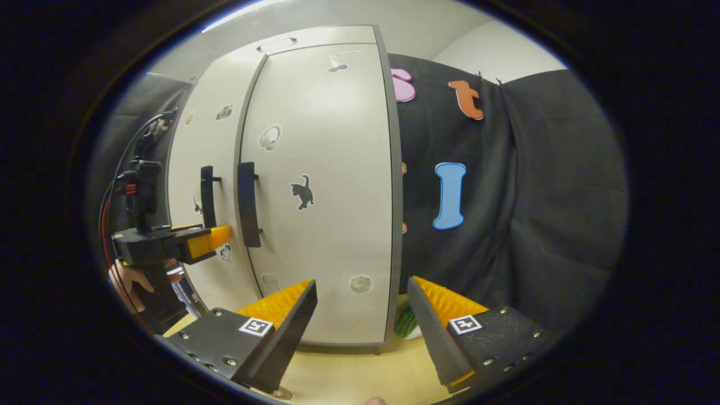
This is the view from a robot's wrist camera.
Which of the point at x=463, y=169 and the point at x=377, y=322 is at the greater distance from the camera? The point at x=463, y=169.
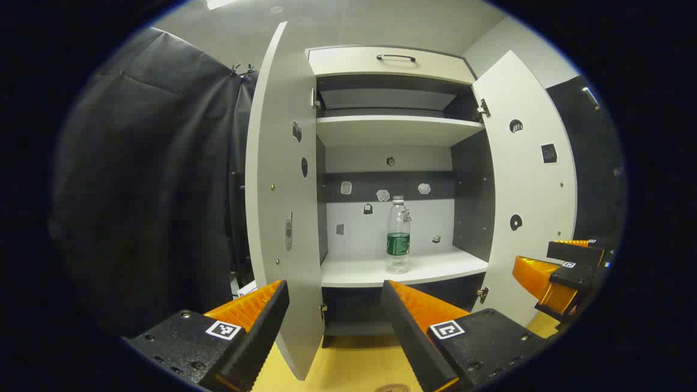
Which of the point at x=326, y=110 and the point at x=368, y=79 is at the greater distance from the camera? The point at x=326, y=110.
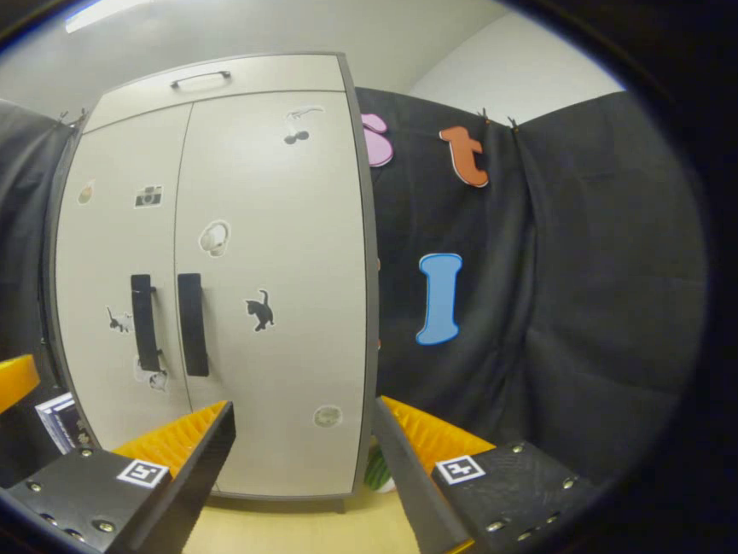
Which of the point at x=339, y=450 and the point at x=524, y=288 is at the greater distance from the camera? The point at x=524, y=288.
